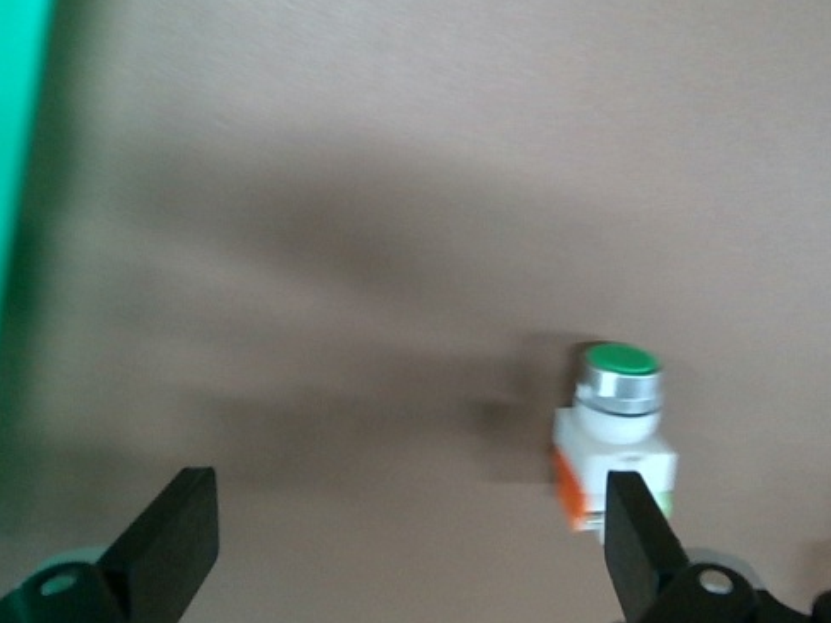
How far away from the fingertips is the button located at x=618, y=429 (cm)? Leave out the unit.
9.1
